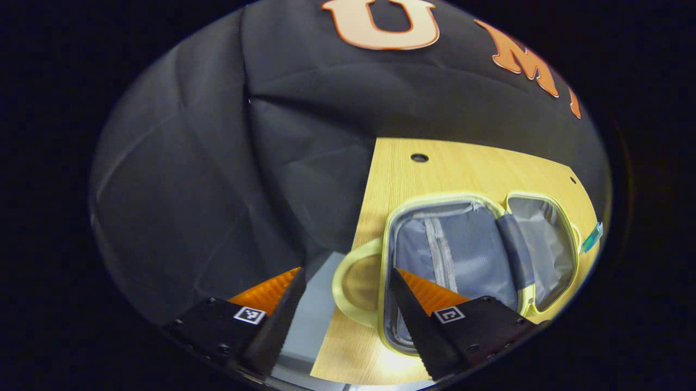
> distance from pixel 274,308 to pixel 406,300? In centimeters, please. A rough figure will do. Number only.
9
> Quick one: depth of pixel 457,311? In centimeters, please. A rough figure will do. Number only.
6
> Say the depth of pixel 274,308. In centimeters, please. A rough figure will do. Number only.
8
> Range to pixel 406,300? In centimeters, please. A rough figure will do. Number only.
10
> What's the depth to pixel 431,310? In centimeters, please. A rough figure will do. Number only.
8
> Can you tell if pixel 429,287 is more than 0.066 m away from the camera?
Yep.
